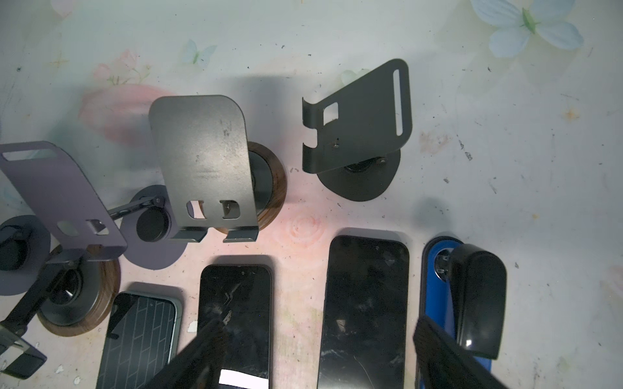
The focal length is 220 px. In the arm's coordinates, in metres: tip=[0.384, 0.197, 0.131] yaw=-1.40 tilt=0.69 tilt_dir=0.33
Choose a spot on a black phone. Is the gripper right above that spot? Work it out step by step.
Black phone: pixel (234, 288)
Spot straight below the gripper: (330, 288)
Error right in the picture ≈ -0.091 m
Error up in the picture ≈ 0.000 m
Picture right, in the arm's axes = (cos(yaw), sin(yaw)) = (cos(-1.40), sin(-1.40)) = (0.170, -0.985)
Picture up, in the arm's axes = (-sin(yaw), cos(yaw)) = (0.985, 0.170)
Move = error right × picture right + error up × picture up = -0.091 × (0.170, -0.985) + 0.000 × (0.985, 0.170) = (-0.015, 0.090) m
Goal = tip + move = (0.384, 0.197) + (-0.015, 0.090) = (0.369, 0.287) m
Length of the move = √((-0.015)² + 0.090²) = 0.091 m
Lined up (within 0.02 m)? 0.091 ≥ 0.02, so no
